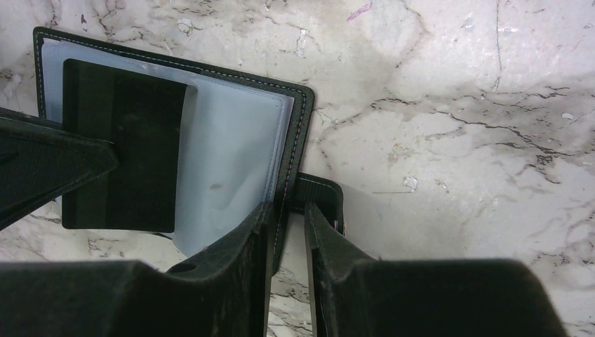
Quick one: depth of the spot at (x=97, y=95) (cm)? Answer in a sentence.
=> Seen from the camera, the spot at (x=97, y=95) lies at a depth of 13.4 centimeters.
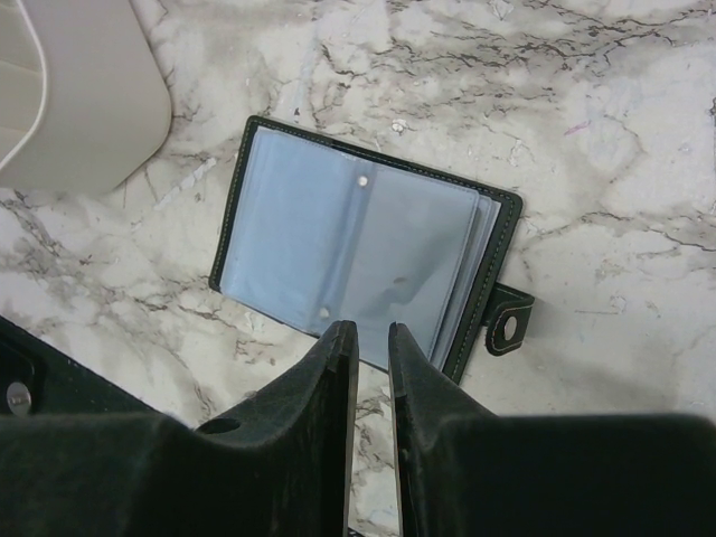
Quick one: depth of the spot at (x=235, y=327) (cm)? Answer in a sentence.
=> Seen from the camera, the spot at (x=235, y=327) lies at a depth of 29.5 centimeters.
